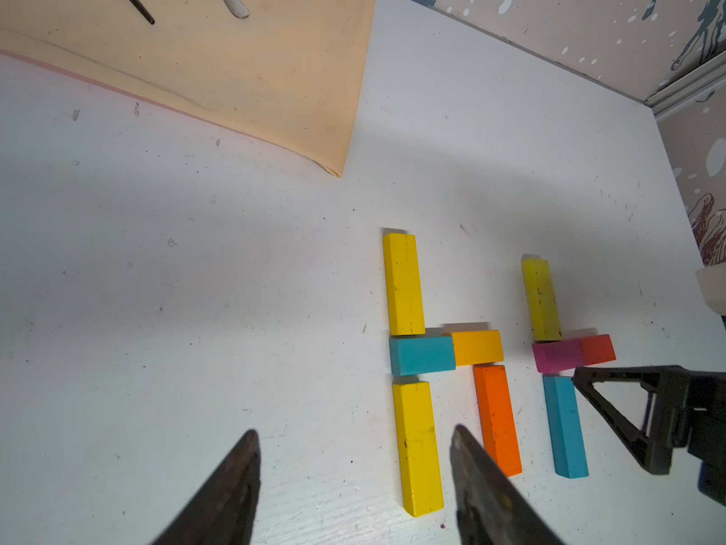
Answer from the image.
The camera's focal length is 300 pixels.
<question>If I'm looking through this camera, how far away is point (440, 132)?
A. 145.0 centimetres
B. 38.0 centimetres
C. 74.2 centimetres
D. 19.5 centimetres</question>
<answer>B</answer>
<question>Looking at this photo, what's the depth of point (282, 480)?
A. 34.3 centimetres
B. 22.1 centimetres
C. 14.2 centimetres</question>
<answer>B</answer>
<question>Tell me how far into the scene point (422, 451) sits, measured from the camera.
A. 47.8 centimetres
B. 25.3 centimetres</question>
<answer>B</answer>
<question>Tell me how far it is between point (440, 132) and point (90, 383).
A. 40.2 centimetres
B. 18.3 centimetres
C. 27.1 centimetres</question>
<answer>A</answer>
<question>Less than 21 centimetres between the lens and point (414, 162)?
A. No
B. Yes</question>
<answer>A</answer>
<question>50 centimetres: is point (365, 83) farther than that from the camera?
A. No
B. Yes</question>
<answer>A</answer>
